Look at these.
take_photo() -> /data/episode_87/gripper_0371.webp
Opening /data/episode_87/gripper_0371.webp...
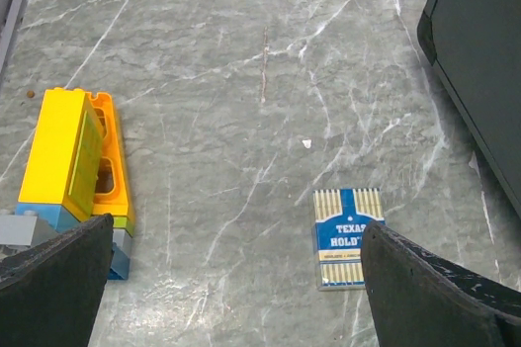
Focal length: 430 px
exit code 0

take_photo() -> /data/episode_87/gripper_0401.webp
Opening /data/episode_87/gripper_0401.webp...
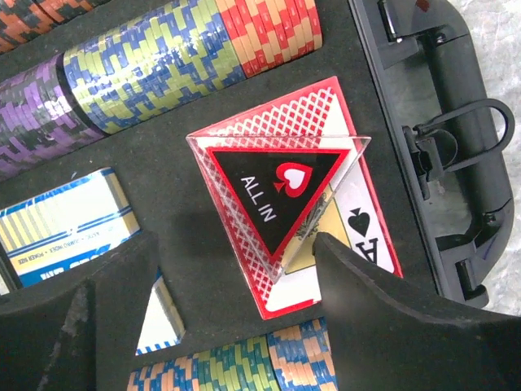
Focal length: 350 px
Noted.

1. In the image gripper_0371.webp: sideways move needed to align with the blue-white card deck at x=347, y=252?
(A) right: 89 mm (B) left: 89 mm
(A)
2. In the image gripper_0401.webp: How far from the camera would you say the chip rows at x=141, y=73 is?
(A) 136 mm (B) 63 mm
(A)
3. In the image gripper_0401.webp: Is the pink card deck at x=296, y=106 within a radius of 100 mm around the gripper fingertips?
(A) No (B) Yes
(B)
